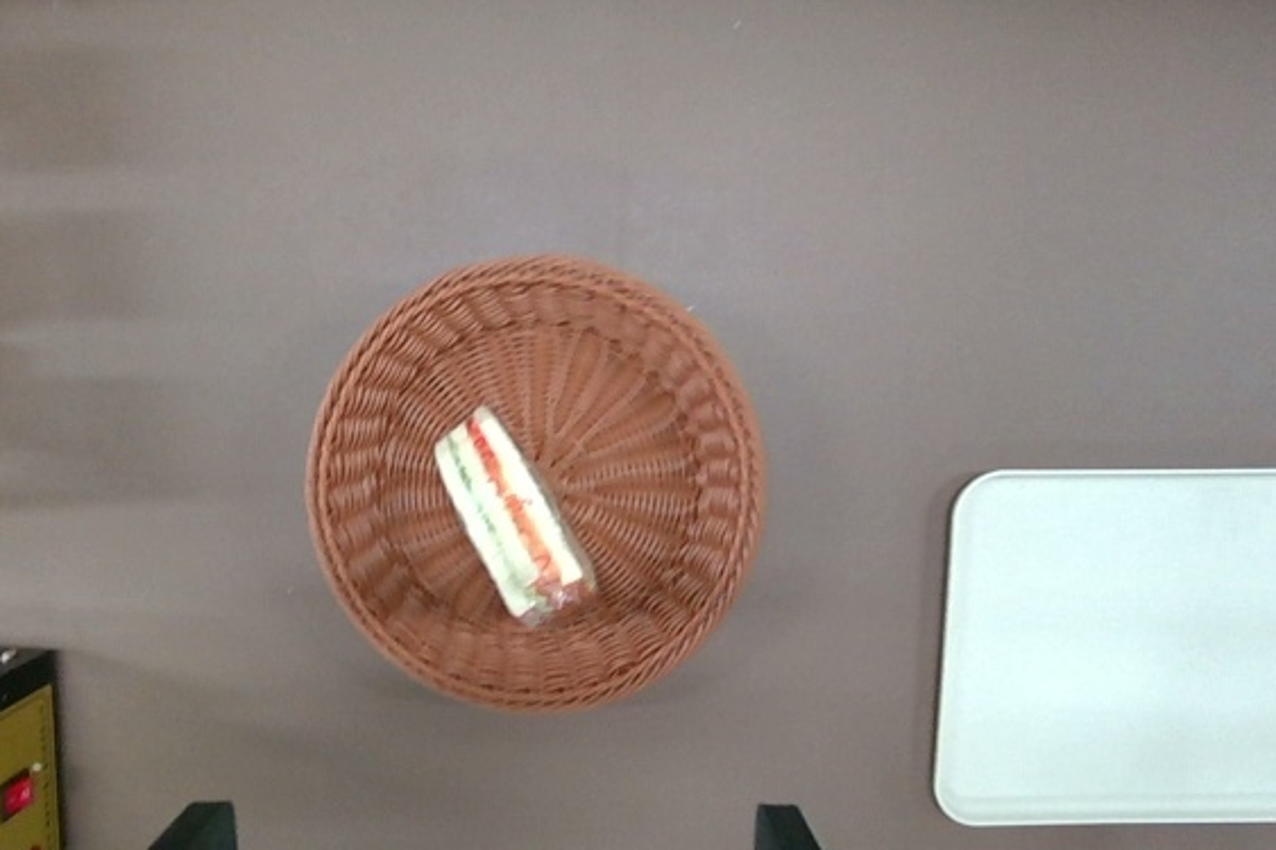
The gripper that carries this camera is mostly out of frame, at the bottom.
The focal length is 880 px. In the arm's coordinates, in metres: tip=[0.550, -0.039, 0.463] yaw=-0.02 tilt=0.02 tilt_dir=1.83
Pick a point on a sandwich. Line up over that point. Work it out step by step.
Sandwich: at (511, 517)
Where the gripper would land: (548, 538)
Gap right in the picture: about -0.022 m
Gap up in the picture: about 0.011 m
Picture right, in the arm's axes = (cos(yaw), sin(yaw)) = (cos(-0.02), sin(-0.02)) = (1.000, -0.020)
Picture up, in the arm's axes = (-sin(yaw), cos(yaw)) = (0.020, 1.000)
Move = gap right * picture right + gap up * picture up = -0.022 * (1.000, -0.020) + 0.011 * (0.020, 1.000) = (-0.022, 0.011) m
Goal = tip + move = (0.550, -0.039) + (-0.022, 0.011) = (0.528, -0.028) m
Distance to move = sqrt((-0.022)^2 + 0.011^2) = 0.025 m
Lined up before moving (within 0.02 m)? 0.025 >= 0.02, so no
